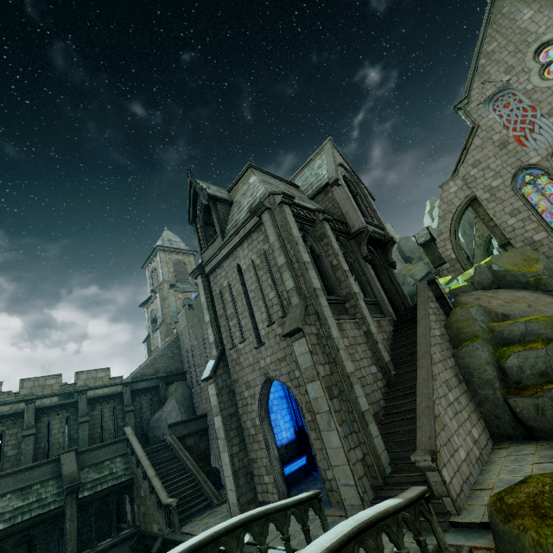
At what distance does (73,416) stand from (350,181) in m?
26.2

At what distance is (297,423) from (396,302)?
997 cm

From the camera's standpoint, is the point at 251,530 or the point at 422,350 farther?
the point at 422,350

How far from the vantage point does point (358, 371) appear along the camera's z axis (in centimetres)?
1109

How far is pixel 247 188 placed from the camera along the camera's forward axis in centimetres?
1723

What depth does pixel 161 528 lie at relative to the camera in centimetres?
1324

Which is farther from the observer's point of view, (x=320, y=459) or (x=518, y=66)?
(x=518, y=66)

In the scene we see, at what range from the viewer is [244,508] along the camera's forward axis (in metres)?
12.1

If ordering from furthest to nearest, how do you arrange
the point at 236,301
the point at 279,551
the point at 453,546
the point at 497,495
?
the point at 236,301 > the point at 279,551 > the point at 497,495 > the point at 453,546

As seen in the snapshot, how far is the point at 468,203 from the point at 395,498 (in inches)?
868

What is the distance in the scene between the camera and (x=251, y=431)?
13.4m

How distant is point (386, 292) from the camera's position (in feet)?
64.7

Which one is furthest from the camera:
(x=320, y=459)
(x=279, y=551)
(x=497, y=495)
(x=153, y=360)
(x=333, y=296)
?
(x=153, y=360)

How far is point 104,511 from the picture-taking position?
1772 cm

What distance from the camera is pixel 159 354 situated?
25000 mm

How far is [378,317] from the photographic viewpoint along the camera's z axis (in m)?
14.7

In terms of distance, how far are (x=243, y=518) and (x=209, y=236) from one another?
51.7ft

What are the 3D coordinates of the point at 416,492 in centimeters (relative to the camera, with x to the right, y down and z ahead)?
(280, 434, 554)

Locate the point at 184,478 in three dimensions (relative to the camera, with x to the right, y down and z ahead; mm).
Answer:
(-5398, 11835, 16219)

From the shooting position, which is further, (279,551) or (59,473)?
(59,473)

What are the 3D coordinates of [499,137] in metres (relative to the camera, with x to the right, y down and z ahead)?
(16.06, -9.97, 19.88)

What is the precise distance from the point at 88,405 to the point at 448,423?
2261cm

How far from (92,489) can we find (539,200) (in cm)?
6471
